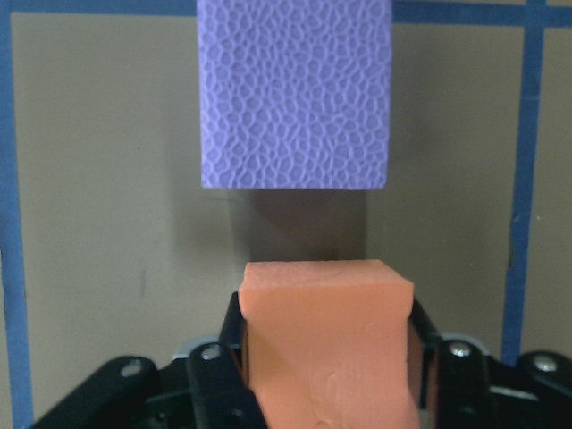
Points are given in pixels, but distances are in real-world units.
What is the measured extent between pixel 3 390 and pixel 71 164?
0.11 m

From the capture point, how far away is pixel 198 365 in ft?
0.34

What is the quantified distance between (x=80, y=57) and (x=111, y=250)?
0.282 ft

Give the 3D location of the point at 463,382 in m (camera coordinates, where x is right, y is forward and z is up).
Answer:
(0.038, 0.094, -0.038)

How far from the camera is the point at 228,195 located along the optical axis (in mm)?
191

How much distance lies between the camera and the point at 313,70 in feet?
0.42

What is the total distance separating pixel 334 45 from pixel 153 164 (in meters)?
0.10

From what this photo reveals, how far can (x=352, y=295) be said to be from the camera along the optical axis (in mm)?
136

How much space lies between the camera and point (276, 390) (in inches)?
5.31

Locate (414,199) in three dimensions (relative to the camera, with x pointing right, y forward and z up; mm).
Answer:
(57, 196, 6)

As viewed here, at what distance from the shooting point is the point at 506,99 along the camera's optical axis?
19.4cm

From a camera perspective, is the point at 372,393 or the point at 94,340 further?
the point at 94,340

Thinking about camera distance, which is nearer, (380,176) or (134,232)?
(380,176)

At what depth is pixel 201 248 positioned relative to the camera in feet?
0.63

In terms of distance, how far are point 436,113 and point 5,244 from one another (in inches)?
8.07

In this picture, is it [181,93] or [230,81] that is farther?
[181,93]

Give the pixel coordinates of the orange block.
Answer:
[325, 340]

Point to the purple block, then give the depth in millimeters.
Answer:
[295, 94], 128 millimeters

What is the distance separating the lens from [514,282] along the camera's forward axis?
20.3 cm
